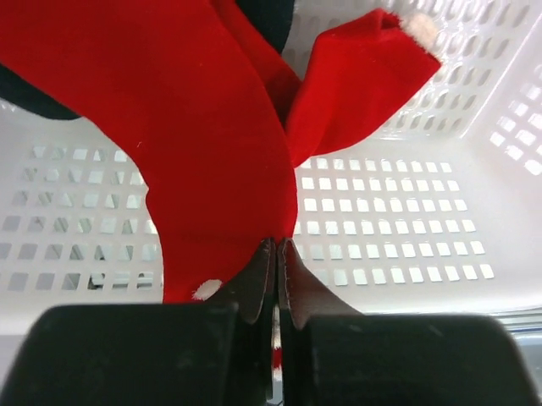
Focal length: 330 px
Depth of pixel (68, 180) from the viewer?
16.5 cm
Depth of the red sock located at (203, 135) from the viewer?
15.5 cm
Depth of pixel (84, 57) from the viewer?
13.5 cm
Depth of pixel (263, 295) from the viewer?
8.3 cm
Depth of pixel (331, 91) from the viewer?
15.9 cm
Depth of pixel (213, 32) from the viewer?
13.6 cm
